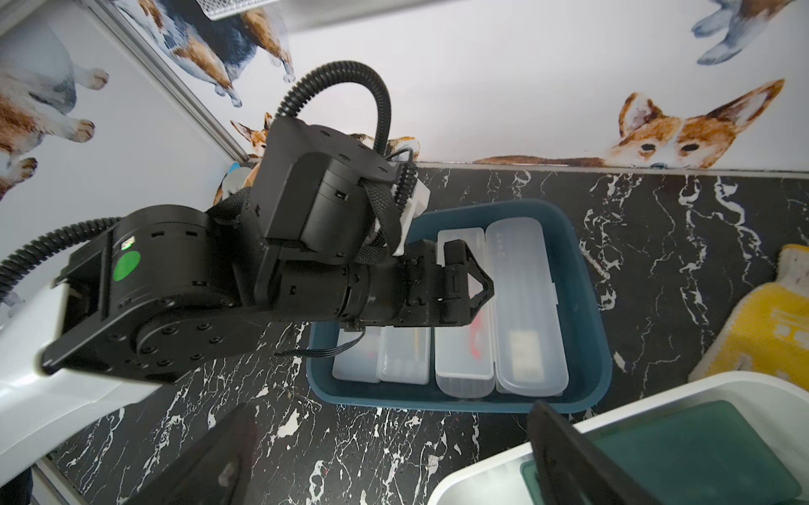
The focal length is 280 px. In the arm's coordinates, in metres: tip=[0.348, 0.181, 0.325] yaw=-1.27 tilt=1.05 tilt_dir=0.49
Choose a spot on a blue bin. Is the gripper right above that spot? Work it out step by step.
Blue bin: pixel (588, 354)
Where the gripper would land: (470, 436)
Offset right in the image ≈ 0.137 m
Offset up in the image ≈ 0.068 m
Image right, in the arm's axes = (cos(yaw), sin(yaw)) = (cos(-1.27), sin(-1.27)) = (0.296, -0.955)
Image up, in the arm's axes = (-sin(yaw), cos(yaw)) = (0.955, 0.296)
Move = offset right * image right + offset up * image up = 0.137 * (0.296, -0.955) + 0.068 * (0.955, 0.296) = (0.105, -0.111) m
New position = tip + move = (0.348, 0.181) + (0.105, -0.111) = (0.453, 0.070) m
Distance to move = sqrt(0.105^2 + (-0.111)^2) = 0.153 m
Lined up (within 0.02 m)? 0.153 >= 0.02, so no
